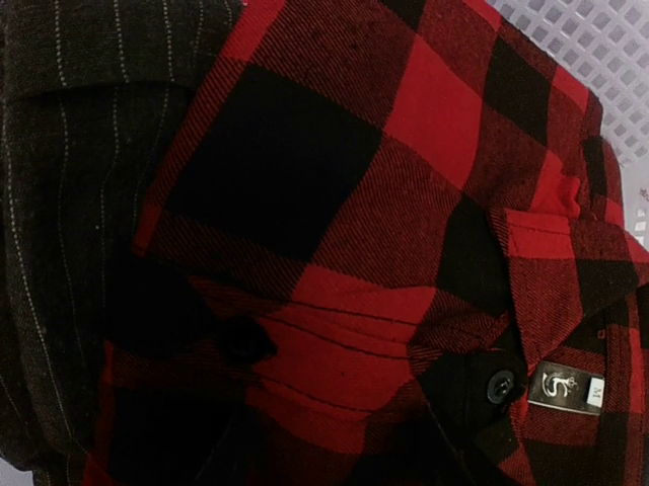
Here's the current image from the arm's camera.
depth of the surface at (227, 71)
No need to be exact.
7 cm
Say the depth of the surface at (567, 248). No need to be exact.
11 cm
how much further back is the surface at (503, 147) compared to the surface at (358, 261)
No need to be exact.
3 cm
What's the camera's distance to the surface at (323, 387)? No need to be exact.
8 cm
